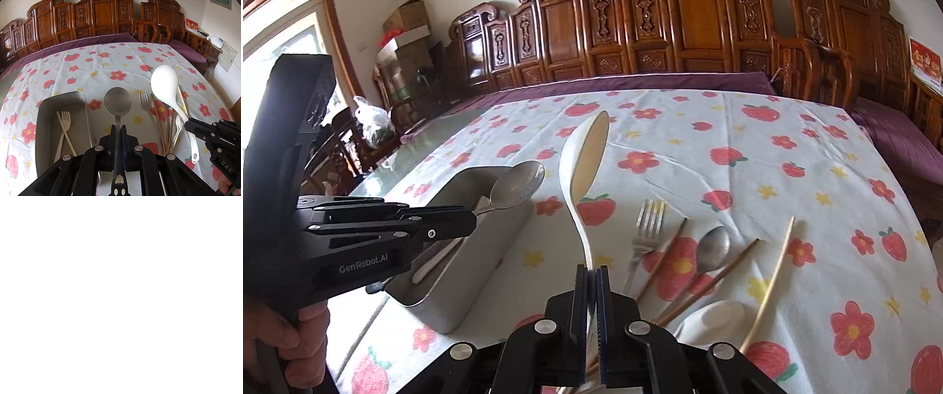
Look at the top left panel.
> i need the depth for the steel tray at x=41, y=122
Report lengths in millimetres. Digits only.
183
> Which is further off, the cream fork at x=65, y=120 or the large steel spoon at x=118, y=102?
cream fork
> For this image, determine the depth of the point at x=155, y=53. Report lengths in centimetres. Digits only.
49.6
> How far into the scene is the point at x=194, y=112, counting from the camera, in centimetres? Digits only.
26.4
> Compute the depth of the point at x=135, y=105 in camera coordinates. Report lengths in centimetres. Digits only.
27.3
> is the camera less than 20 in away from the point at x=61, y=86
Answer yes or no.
yes
